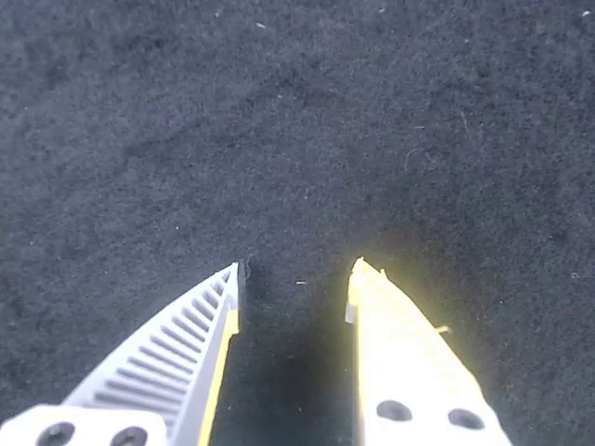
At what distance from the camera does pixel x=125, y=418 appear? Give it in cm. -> About 6.7 cm from the camera.
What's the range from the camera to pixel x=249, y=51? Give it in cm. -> It's about 11.5 cm away.
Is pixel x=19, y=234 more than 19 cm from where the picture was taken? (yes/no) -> No.
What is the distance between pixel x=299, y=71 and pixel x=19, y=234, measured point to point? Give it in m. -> I get 0.087 m.
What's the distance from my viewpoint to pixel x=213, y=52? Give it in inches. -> Maybe 4.5 in.
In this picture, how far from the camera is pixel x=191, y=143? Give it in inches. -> Depth: 4.6 in.
